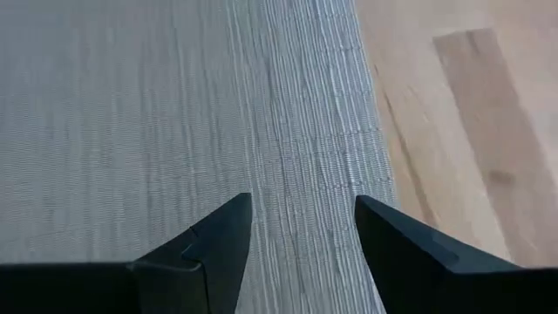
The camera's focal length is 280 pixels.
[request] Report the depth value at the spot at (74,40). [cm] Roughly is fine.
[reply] It's about 18 centimeters away.
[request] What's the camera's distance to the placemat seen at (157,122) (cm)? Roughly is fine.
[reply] The placemat seen at (157,122) sits about 17 centimeters away.
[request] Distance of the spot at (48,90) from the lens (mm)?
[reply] The depth is 171 millimeters.
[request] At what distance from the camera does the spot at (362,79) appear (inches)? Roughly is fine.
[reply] Close to 7 inches.
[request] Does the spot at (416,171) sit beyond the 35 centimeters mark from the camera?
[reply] No.
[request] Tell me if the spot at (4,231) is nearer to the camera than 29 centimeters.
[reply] Yes.
